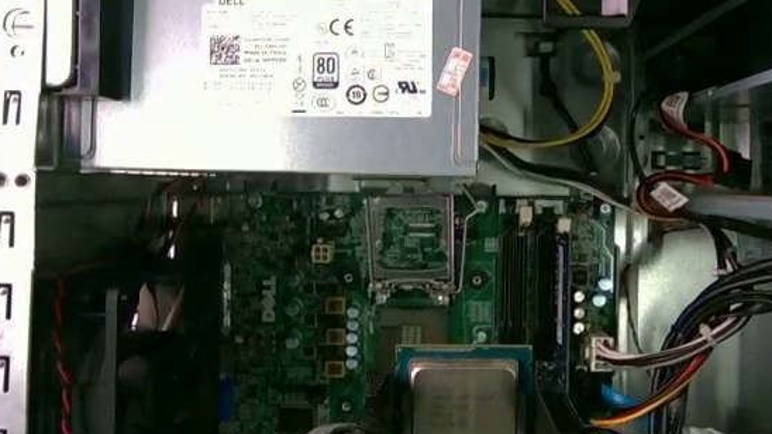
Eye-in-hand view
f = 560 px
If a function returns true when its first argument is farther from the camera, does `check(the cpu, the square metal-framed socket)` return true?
no

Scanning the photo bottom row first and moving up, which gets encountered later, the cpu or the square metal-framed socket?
the square metal-framed socket

